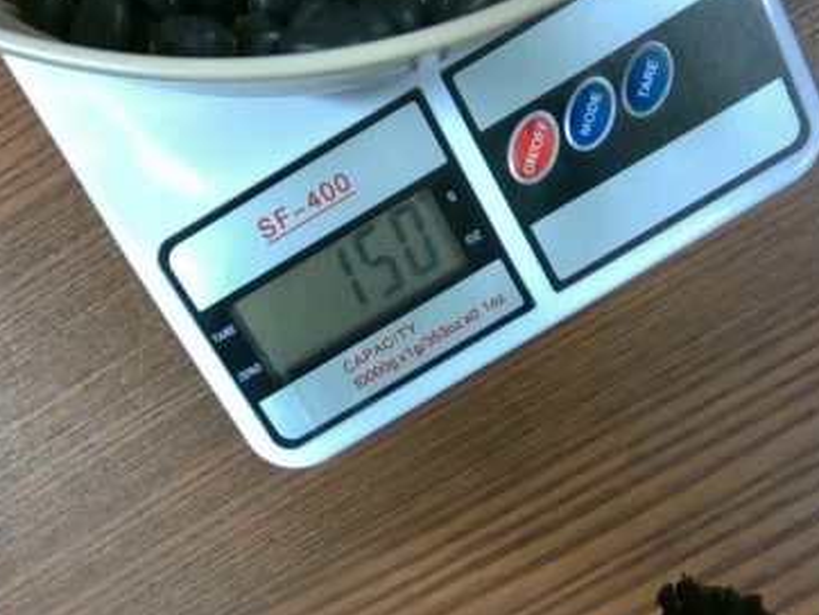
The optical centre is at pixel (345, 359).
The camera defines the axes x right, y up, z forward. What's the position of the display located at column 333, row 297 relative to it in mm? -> (-2, 14, 165)
